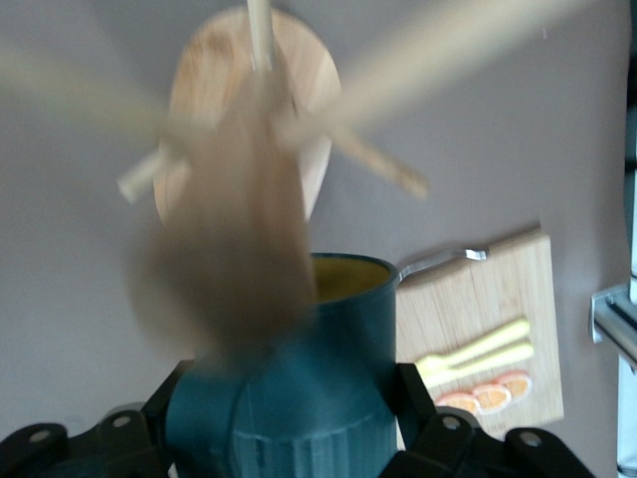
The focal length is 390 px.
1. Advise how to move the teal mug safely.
Hold it firmly and keep it clear of the nearby wooden pegs so it doesn't knock against them.
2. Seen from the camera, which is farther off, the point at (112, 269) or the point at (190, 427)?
The point at (112, 269) is deeper.
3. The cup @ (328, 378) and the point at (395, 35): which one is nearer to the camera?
The cup @ (328, 378) is closer to the camera.
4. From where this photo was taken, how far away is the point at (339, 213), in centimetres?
Around 37.0 cm.
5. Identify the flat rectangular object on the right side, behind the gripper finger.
It is a light wooden board decorated with yellow cutlery shapes and orange slices.
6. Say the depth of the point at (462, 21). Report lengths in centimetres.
Roughly 29.5 cm from the viewpoint.
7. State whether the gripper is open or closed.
Partly open, with its fingers apart
